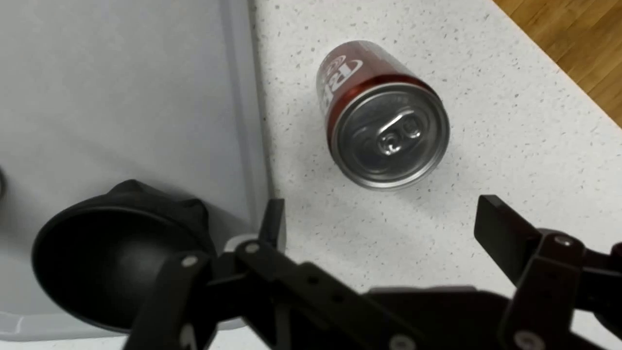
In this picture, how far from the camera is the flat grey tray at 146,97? Around 0.247m
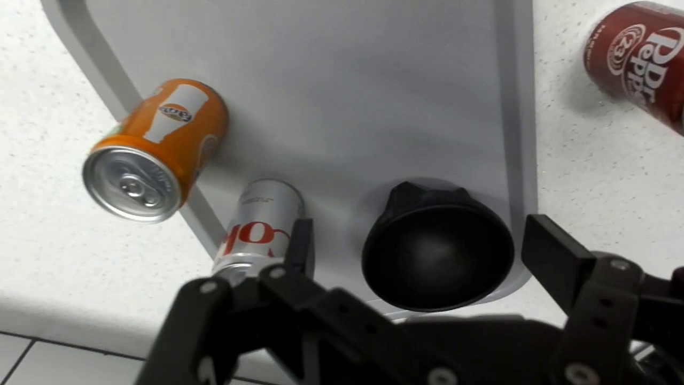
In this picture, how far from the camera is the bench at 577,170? Around 0.342m
